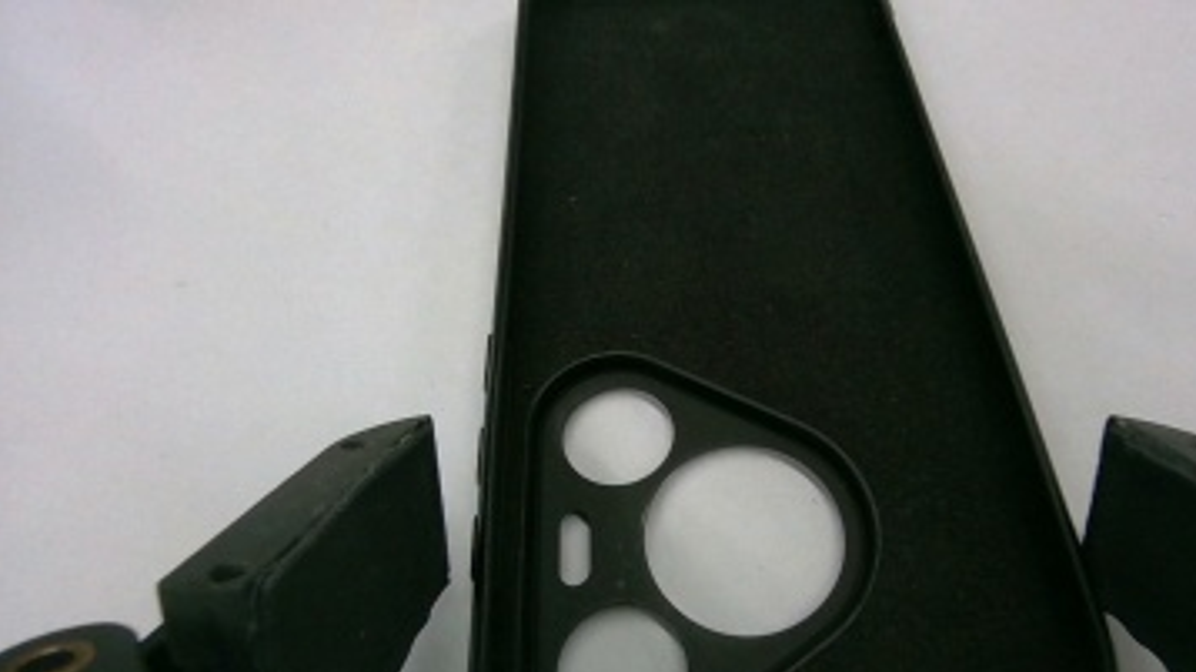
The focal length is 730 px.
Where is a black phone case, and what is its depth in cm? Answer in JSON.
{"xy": [739, 265], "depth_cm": 12.8}
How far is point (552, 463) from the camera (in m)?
0.111
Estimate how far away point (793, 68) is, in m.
0.152
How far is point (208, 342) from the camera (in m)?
0.125
